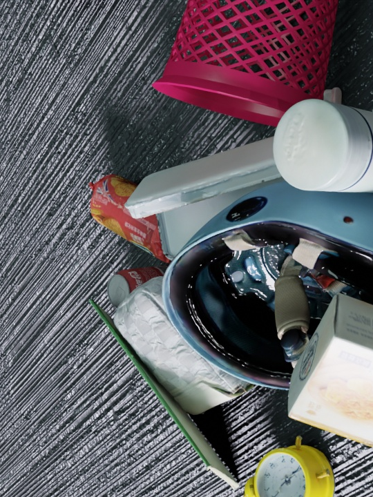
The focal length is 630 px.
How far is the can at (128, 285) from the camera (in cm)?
83.1
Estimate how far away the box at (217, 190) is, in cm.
72.6
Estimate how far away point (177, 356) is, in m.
0.70
